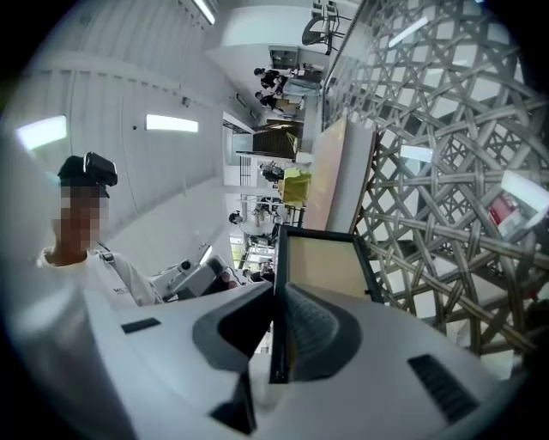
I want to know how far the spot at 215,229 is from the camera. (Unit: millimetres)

3846 millimetres or so.

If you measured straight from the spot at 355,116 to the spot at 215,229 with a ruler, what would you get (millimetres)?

Looks like 4282 millimetres.

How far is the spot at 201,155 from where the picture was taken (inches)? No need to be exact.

Roughly 112 inches.

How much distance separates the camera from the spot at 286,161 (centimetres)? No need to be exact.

That's 516 centimetres.

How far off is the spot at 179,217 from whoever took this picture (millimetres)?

Looks like 2239 millimetres.

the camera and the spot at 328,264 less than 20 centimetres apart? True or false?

True

